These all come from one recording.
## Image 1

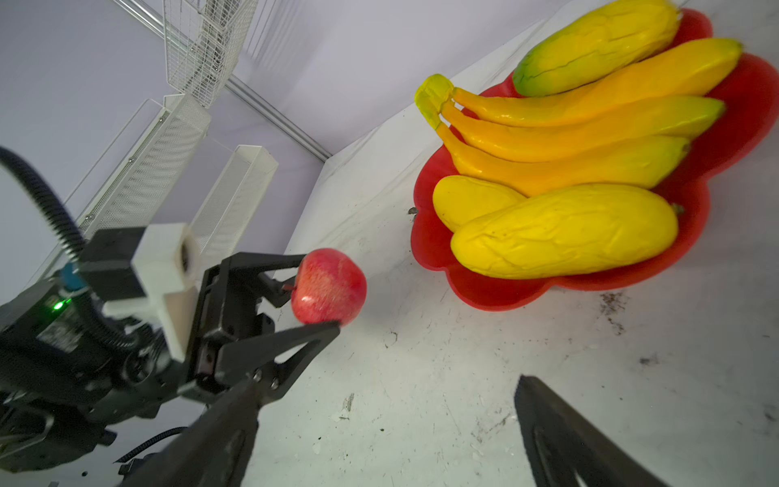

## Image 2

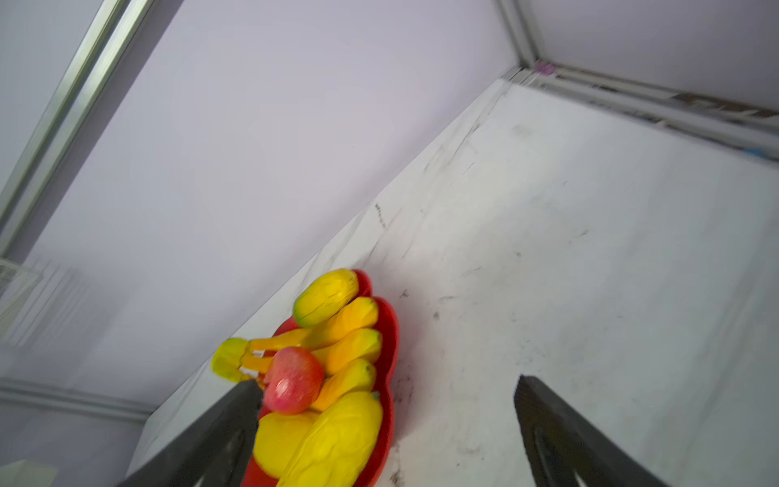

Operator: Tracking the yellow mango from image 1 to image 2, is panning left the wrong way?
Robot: no
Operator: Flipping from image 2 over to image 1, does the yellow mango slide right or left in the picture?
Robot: right
